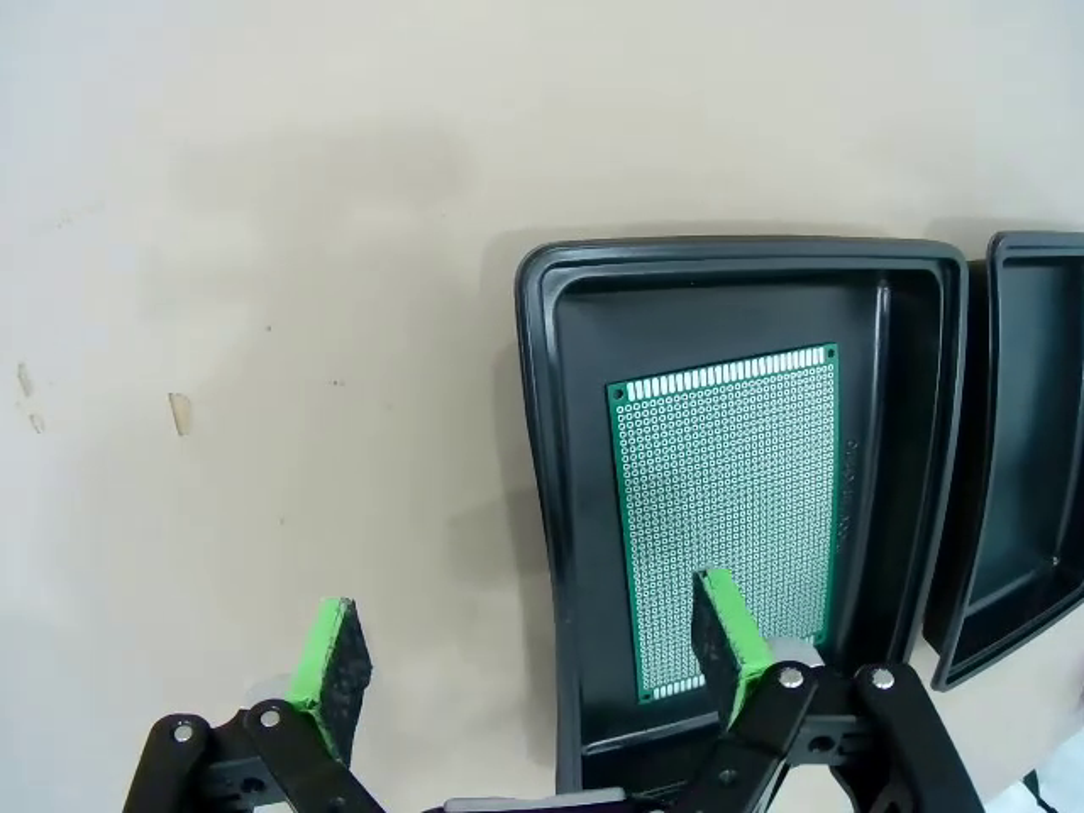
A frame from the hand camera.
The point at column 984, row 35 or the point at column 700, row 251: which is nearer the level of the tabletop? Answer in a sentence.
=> The one that's lower is the point at column 984, row 35.
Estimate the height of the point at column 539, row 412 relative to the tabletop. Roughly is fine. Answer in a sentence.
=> The point at column 539, row 412 is 3 cm above the tabletop.
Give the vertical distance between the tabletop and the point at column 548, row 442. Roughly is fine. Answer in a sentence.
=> Relative to the tabletop, the height of the point at column 548, row 442 is 3 cm.
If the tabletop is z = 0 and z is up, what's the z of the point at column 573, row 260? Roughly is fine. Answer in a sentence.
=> Measured up from the tabletop, the point at column 573, row 260 is at 3 cm.
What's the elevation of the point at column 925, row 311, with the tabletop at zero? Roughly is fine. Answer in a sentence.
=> Measured up from the tabletop, the point at column 925, row 311 is at 2 cm.
